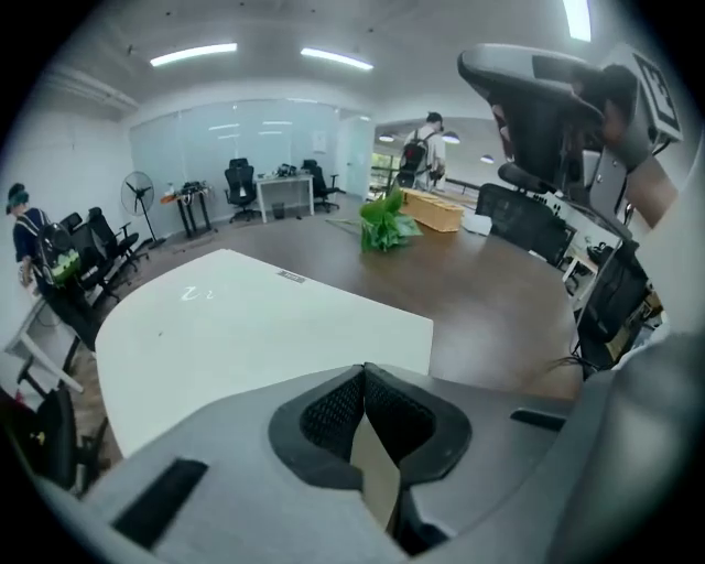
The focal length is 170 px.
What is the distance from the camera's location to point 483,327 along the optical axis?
20.4cm

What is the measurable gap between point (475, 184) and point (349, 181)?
356.2 cm

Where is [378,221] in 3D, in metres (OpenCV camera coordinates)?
(0.046, -0.142, 0.376)

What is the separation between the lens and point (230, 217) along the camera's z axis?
2.883 m

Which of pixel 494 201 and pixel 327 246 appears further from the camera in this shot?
pixel 494 201

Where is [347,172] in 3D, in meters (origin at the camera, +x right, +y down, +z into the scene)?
(-0.346, -3.417, 4.619)

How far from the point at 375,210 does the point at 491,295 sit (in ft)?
1.017

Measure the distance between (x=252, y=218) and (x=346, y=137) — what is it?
357.7 centimetres

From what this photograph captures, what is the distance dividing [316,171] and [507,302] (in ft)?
13.492

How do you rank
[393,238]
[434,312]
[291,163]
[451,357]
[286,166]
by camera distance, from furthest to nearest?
[291,163] → [286,166] → [393,238] → [434,312] → [451,357]

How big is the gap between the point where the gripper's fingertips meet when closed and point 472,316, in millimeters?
199

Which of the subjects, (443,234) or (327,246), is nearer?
(327,246)

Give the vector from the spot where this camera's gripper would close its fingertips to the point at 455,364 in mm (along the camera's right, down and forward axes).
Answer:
(100, 38, 51)

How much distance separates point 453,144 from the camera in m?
3.234

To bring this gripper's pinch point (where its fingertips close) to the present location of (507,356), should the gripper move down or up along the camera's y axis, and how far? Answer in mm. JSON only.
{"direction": "down", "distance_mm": 42}

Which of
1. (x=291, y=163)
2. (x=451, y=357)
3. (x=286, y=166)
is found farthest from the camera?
(x=291, y=163)

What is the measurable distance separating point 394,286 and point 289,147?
408.5 cm

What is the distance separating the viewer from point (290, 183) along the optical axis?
3.172 m

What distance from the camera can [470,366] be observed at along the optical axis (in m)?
0.157

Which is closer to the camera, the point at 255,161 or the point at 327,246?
the point at 327,246

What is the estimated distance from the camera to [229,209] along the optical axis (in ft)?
9.214

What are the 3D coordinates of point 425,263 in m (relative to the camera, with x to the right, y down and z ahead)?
(0.146, -0.041, 0.349)

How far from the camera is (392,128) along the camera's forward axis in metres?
3.842

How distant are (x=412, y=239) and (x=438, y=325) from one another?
0.320 m

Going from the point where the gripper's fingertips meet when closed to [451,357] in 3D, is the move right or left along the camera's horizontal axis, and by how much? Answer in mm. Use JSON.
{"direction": "right", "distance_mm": 98}

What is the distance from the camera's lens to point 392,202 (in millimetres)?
376

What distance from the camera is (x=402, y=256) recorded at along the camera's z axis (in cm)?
37.3
